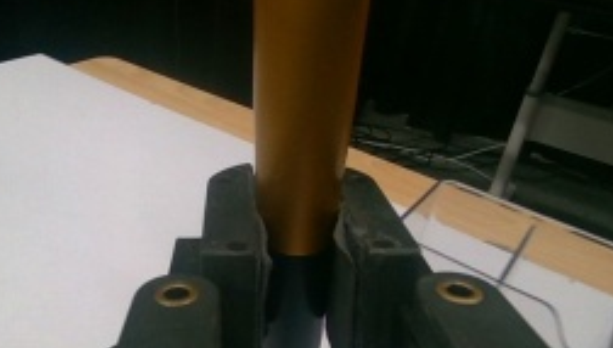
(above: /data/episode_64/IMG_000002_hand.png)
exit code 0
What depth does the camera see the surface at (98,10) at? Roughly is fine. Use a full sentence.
The surface at (98,10) sits 1.35 metres from the camera.
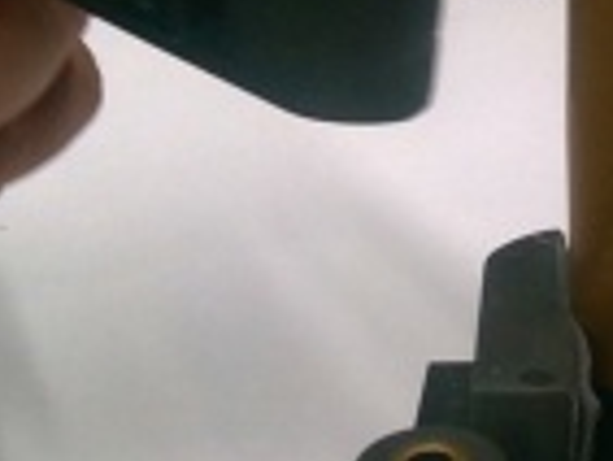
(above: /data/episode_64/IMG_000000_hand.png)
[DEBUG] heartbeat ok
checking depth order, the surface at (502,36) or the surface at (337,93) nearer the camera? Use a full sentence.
Of the surface at (502,36) and the surface at (337,93), nearest the camera position is the surface at (337,93).
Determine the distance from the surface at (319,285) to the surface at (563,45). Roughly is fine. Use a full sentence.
As the crow flies, the surface at (319,285) to the surface at (563,45) is 0.18 metres.
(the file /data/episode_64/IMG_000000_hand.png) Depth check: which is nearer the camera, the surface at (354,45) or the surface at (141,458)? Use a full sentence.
The surface at (354,45) and the surface at (141,458) differ in depth, and the closer of them is the surface at (354,45).
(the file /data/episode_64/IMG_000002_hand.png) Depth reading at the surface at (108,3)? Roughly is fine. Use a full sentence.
The camera's distance to the surface at (108,3) comes out to 1.37 metres.
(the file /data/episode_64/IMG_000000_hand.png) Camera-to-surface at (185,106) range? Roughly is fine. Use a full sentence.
Relative to the camera, the surface at (185,106) sits at a depth of 0.38 metres.
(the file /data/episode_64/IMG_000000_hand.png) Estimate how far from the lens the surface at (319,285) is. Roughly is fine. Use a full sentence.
Measured from the camera, the surface at (319,285) is 0.28 metres away.
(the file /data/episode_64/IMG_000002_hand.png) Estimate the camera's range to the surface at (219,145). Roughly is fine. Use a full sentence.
The depth of the surface at (219,145) is 0.47 metres.
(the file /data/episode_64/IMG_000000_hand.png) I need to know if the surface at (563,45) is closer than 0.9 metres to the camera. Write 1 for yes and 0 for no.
1
